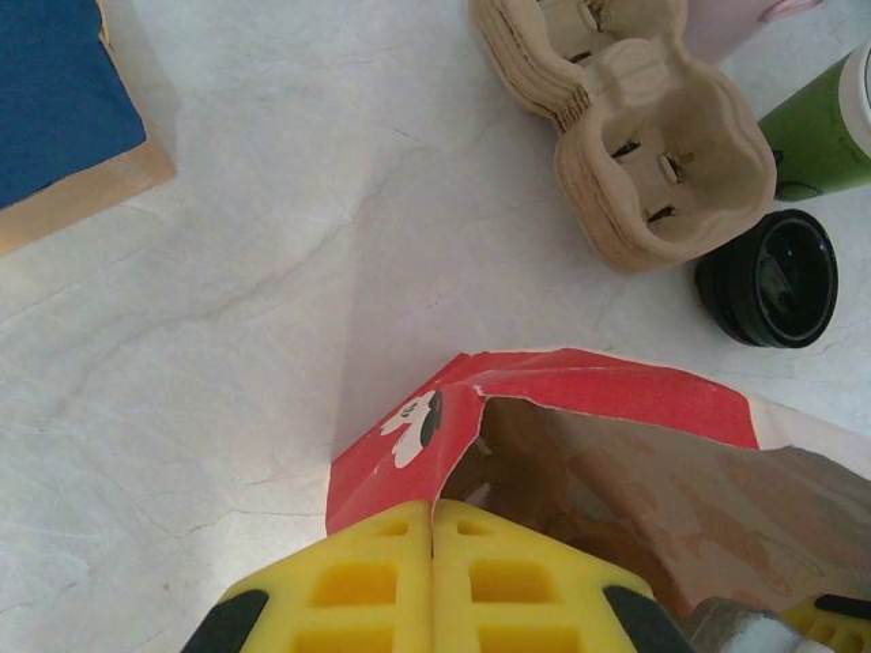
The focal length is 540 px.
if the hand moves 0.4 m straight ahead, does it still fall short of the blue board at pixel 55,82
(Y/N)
N
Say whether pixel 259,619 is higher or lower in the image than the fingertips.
lower
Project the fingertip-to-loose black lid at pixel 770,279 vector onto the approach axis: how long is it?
0.271 m
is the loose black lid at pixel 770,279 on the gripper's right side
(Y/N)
Y
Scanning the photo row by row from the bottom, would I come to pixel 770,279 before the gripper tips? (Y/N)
N
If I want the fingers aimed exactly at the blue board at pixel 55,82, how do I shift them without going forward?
0.195 m to the left, 0.067 m up
